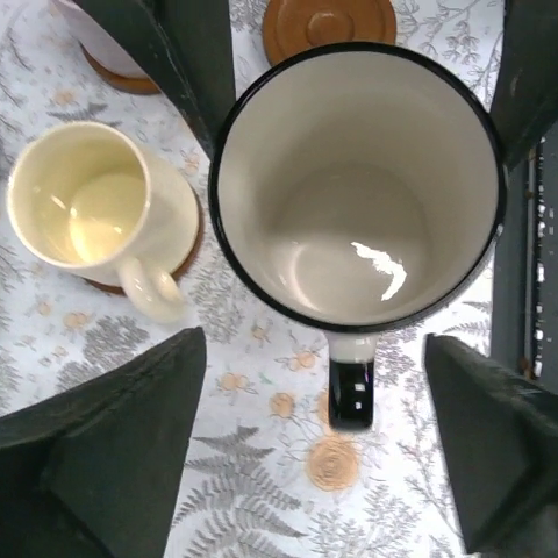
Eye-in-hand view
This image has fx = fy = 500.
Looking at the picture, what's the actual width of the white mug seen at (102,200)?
0.087 m
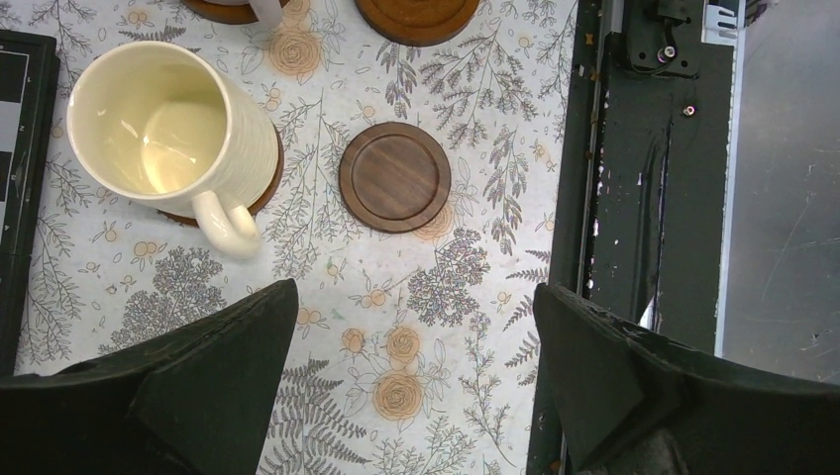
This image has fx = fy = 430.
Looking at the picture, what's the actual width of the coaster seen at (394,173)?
0.089 m
